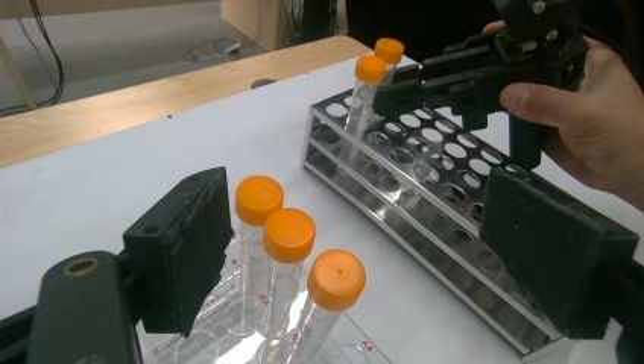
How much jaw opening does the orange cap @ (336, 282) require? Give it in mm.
20 mm
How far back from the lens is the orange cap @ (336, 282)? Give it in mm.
118 mm
